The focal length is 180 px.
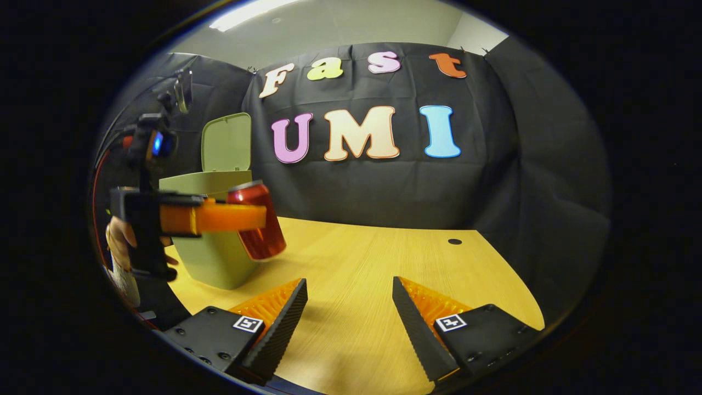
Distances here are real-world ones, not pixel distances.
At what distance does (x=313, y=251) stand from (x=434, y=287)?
381mm

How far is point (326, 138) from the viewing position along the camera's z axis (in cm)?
83.5

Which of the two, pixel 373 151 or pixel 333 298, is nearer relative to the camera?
pixel 333 298

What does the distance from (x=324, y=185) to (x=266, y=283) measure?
0.644 m

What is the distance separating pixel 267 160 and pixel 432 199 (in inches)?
38.44

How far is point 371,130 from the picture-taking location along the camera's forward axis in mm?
744

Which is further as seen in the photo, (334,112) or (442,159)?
(334,112)

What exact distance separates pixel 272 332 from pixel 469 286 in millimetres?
421

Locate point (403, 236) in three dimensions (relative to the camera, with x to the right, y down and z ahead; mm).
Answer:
(227, 91, 681)

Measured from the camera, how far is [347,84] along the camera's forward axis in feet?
2.364

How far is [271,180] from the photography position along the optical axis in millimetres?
1033

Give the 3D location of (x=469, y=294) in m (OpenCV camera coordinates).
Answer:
(0.264, 0.193, 0.281)

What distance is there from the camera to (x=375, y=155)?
2.515 ft

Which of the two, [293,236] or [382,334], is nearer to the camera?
[382,334]

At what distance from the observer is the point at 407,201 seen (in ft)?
2.496

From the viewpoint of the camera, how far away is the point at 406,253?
523mm

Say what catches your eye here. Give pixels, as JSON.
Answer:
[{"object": "strip light", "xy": [249, 13]}]

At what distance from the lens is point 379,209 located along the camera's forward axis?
819 millimetres
